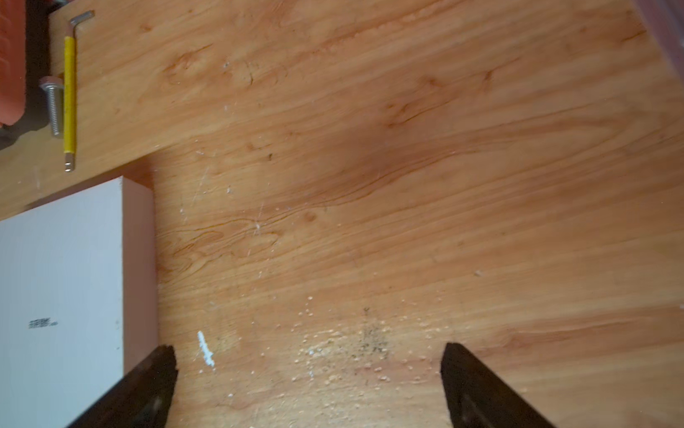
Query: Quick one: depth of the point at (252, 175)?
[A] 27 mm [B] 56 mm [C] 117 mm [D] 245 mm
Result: [D] 245 mm
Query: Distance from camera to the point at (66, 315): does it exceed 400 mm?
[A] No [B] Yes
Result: [A] No
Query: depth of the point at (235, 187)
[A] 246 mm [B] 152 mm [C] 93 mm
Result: [A] 246 mm
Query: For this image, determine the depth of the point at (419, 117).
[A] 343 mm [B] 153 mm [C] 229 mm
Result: [C] 229 mm
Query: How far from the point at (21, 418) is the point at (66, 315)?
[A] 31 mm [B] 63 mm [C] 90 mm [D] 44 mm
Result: [C] 90 mm
